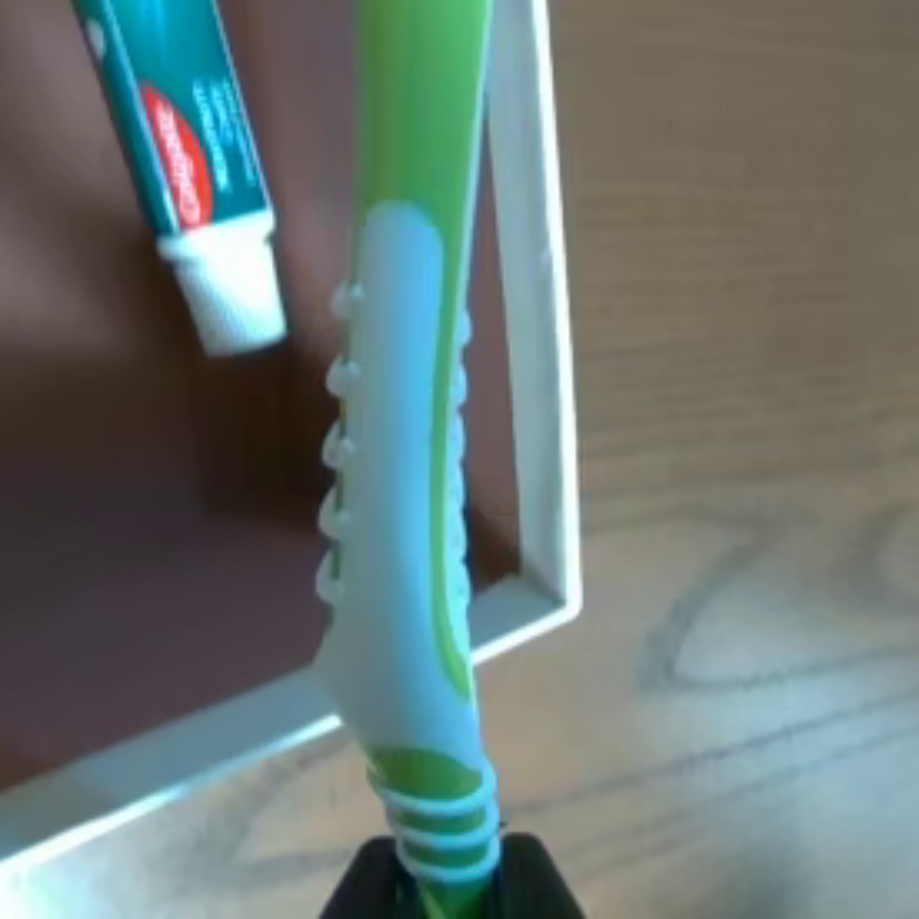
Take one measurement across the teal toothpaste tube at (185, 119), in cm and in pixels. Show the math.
Actual span ≈ 2.2 cm
Endpoints: (120, 138), (245, 103)
Span in the image = √((245 - 120)² + (138 - 103)²) = 130 px
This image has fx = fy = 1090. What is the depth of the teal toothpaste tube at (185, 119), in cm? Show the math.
Distance = focal length · actual span / span in the image = 1090 · 2.2 / 130 = 18.4 cm
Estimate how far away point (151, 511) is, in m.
0.213
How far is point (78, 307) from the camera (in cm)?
19.8
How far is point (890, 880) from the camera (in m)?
0.427
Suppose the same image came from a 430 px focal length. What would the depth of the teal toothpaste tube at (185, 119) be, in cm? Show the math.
Distance = focal length · actual span / span in the image = 430 · 2.2 / 130 = 7.3 cm
